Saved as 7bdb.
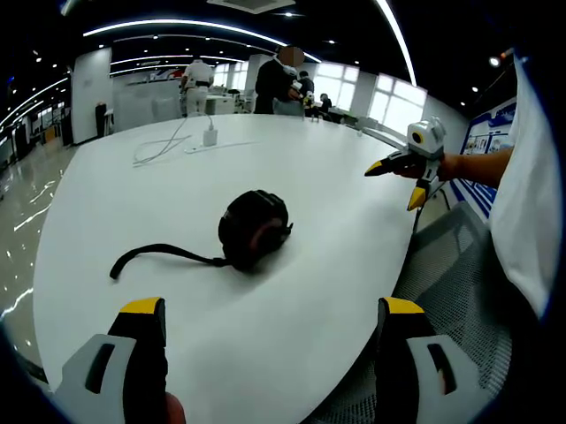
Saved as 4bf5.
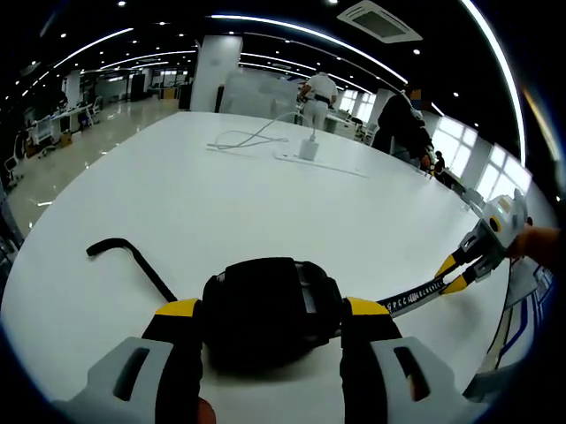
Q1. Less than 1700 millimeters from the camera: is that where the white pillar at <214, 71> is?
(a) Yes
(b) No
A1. b

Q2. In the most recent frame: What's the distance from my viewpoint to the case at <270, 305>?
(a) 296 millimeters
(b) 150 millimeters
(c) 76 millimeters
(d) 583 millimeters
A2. c

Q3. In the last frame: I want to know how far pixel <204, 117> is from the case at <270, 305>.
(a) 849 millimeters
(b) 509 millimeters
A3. a

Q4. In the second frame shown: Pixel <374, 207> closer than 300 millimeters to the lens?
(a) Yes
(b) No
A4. b

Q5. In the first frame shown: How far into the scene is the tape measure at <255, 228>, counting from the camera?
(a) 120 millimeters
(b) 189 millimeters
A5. b

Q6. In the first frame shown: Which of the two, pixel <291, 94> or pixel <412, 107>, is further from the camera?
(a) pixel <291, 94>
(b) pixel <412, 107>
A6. b

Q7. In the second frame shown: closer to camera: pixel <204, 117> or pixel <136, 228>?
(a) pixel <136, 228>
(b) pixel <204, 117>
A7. a

